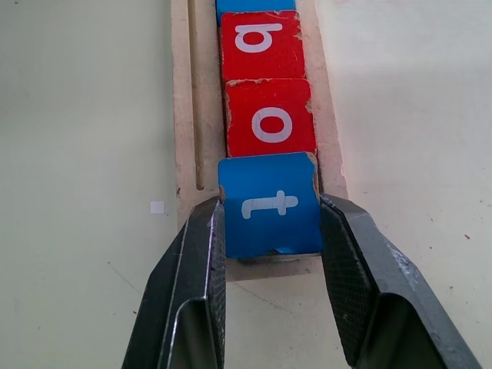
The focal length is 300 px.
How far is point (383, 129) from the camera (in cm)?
12.1
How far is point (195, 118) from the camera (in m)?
0.12
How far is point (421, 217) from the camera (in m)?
0.11
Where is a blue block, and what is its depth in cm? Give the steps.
Position in the image: (270, 201)
Opposite edges: (266, 155), (273, 254)
Span in the image = sqrt((273 - 266)^2 + (254 - 155)^2) = 99 px
Real span: about 3.1 cm
Depth = focal length * real span / span in the image = 300 * 3.1 / 99 = 9.4 cm
